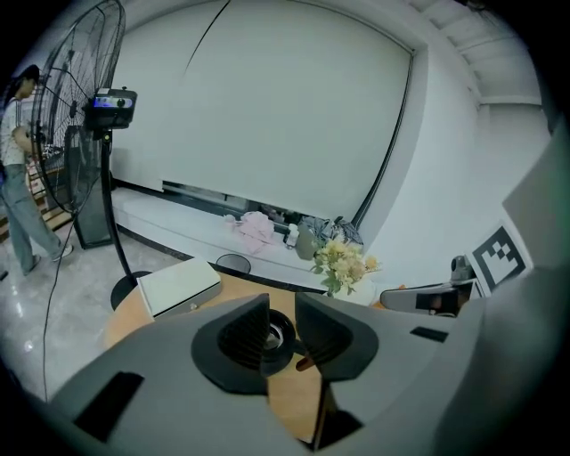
- viewer distance to the surface at (x=342, y=289): 36.2 cm
- distance camera to the surface at (x=190, y=248): 90.5 cm
- camera range to the surface at (x=227, y=224): 88.1 cm
- nearer to lens (the surface at (x=221, y=215) / the surface at (x=330, y=145)): The surface at (x=330, y=145)
- distance between the surface at (x=199, y=246) and the surface at (x=221, y=215): 32.2 cm
- the surface at (x=199, y=246) distance from viewpoint: 89.4 cm
